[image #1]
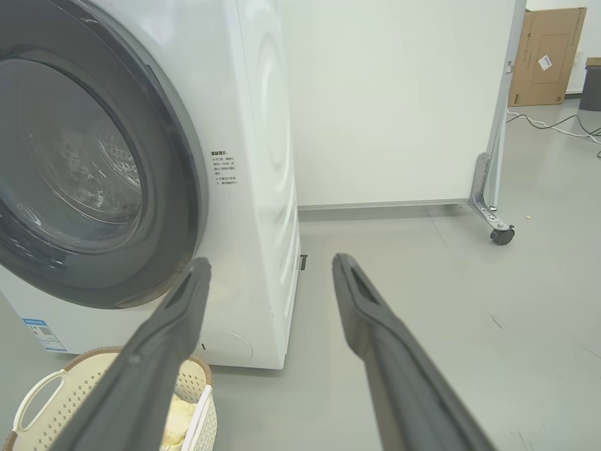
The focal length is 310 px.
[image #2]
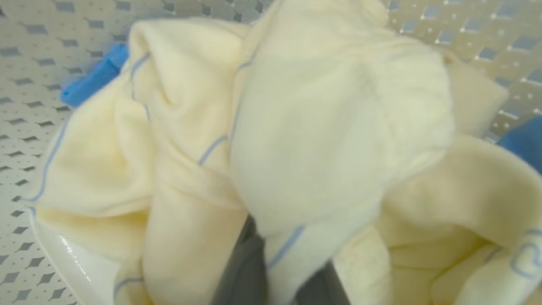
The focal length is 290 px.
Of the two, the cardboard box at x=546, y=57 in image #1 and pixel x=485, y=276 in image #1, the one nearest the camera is pixel x=485, y=276 in image #1.
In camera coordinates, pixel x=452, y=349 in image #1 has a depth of 659mm.
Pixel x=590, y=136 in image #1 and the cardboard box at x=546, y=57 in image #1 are 1097mm apart.
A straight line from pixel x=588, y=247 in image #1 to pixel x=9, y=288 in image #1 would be 1446mm long.
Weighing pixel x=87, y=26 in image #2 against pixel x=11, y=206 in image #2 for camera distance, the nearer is pixel x=87, y=26 in image #2.
